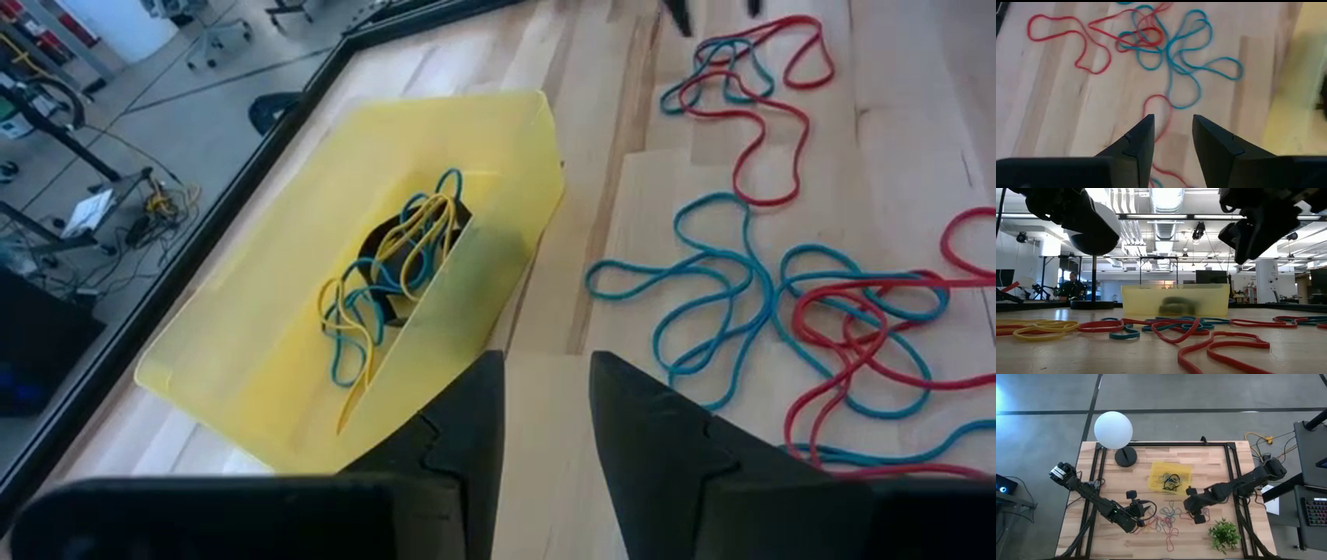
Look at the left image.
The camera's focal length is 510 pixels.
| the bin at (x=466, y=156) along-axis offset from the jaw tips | 12 in |
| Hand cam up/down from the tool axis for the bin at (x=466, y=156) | up |
